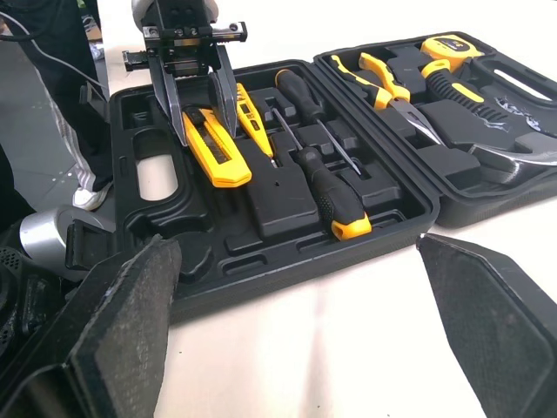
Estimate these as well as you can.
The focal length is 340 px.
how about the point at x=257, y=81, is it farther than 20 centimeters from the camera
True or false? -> true
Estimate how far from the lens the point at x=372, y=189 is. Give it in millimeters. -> 226 millimeters
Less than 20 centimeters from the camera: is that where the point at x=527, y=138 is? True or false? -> false
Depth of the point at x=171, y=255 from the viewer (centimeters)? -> 9 centimeters
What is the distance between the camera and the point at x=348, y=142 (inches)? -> 10 inches
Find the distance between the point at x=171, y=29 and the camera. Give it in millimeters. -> 224 millimeters
